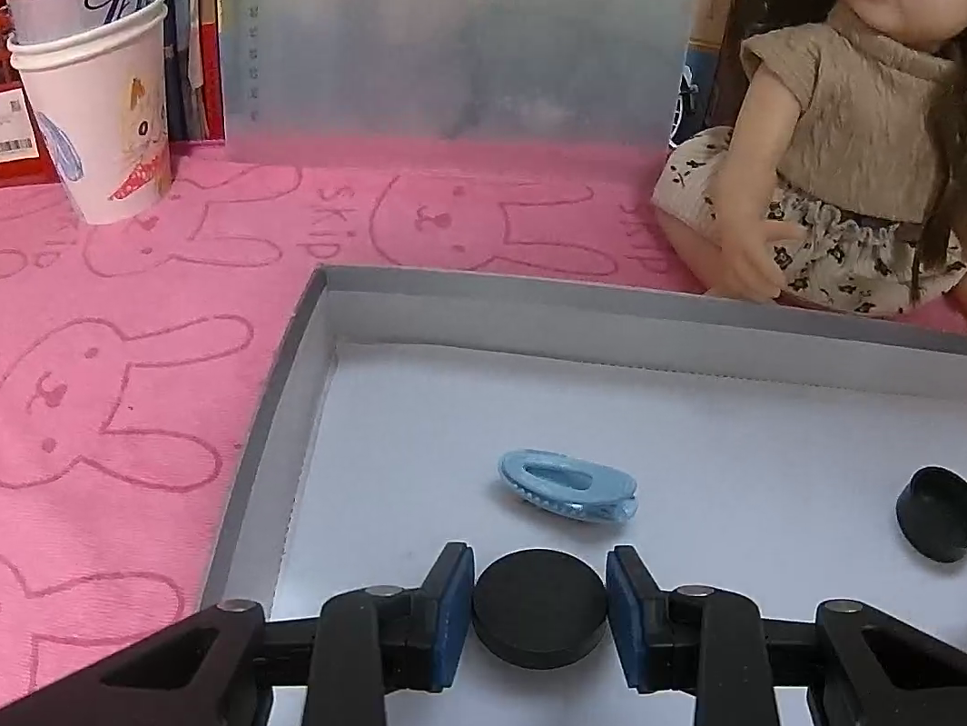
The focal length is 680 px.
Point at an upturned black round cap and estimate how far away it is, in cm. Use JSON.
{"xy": [941, 514], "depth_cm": 19.7}
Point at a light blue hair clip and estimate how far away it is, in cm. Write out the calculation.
Position in the image: (567, 492)
Opposite edges: (498, 470), (637, 504)
Span in the image = sqrt((637 - 498)**2 + (504 - 470)**2) = 143 px
True span ~ 4.0 cm
Distance from the camera = focal length * true span / span in the image = 680 * 4.0 / 143 = 19.0 cm
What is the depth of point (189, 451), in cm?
19.0
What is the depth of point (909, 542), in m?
0.199
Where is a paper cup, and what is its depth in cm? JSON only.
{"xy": [94, 117], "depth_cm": 22.3}
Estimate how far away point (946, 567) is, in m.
0.194
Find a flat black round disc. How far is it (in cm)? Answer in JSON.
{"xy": [539, 605], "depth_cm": 15.7}
